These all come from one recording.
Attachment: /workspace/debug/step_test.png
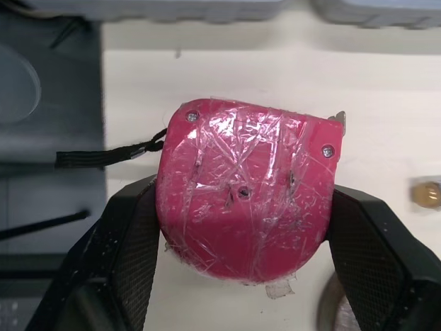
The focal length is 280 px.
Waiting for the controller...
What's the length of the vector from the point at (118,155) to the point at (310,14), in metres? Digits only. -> 0.110
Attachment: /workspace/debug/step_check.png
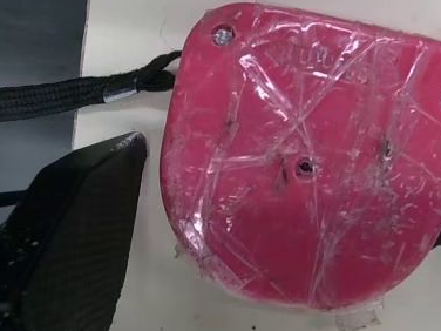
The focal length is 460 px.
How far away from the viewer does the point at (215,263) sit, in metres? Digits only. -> 0.088
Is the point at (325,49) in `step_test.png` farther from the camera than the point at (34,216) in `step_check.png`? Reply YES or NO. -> YES
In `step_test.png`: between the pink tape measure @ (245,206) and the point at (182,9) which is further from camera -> point at (182,9)
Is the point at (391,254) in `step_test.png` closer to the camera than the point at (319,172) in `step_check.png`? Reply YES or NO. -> YES
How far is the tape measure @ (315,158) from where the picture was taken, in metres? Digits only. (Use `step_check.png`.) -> 0.085
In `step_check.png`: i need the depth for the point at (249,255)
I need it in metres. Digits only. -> 0.087
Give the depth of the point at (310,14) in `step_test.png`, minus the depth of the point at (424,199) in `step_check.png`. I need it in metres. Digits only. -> 0.047
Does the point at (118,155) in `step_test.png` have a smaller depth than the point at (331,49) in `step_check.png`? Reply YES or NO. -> NO
